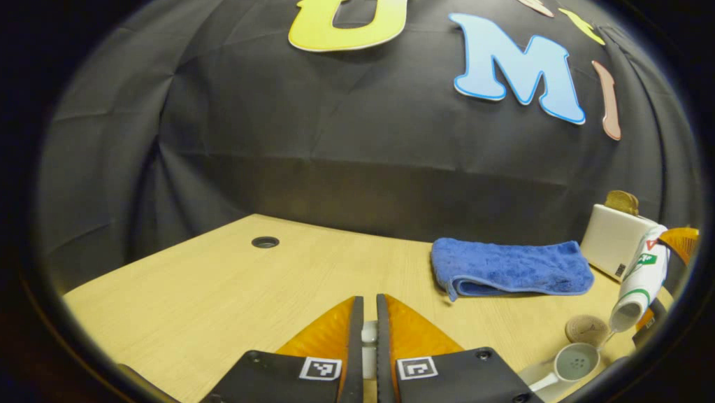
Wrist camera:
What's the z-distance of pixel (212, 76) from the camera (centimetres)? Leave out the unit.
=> 52
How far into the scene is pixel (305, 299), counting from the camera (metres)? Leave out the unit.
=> 0.27
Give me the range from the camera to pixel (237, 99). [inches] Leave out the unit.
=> 21
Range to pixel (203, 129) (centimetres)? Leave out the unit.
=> 58
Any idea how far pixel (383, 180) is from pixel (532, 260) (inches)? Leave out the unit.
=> 16
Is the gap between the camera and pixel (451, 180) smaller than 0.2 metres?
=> nope
